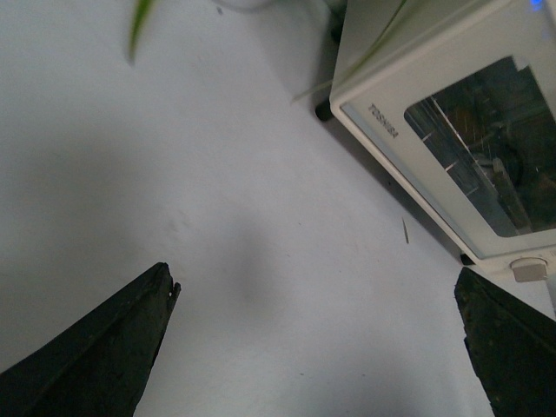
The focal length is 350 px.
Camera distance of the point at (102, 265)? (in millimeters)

It's about 153 millimetres away.

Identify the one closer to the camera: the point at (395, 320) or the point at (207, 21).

The point at (207, 21) is in front.

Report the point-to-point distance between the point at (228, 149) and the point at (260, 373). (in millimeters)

Around 141 millimetres, point to point.

